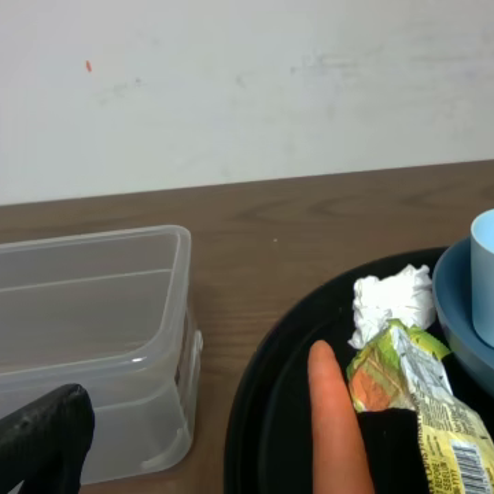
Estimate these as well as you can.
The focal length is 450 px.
Image up/down needed from the gripper's centerline for the orange carrot: down
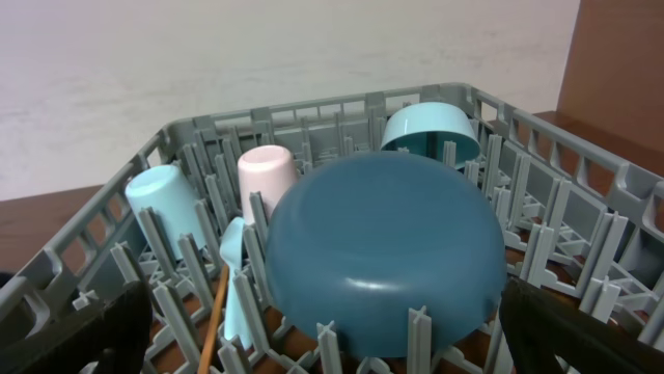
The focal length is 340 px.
Image up/down needed from the gripper's centerline for the wooden chopstick: down
